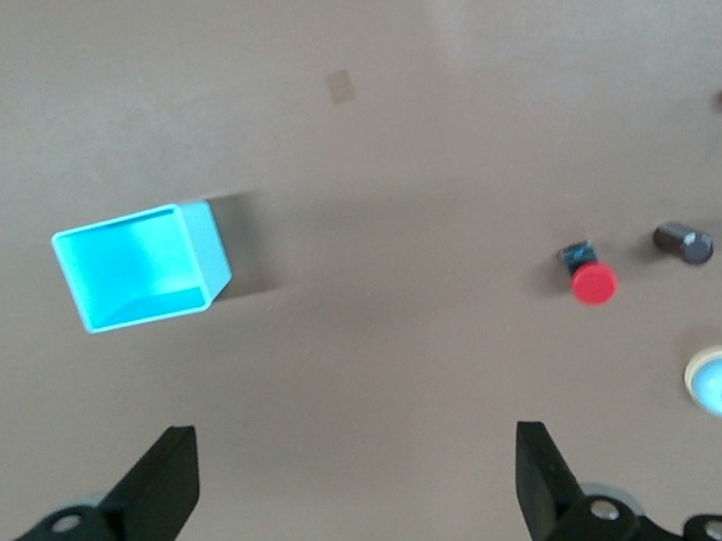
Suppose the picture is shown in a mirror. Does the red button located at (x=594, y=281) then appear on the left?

yes

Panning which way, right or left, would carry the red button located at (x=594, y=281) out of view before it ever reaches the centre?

left

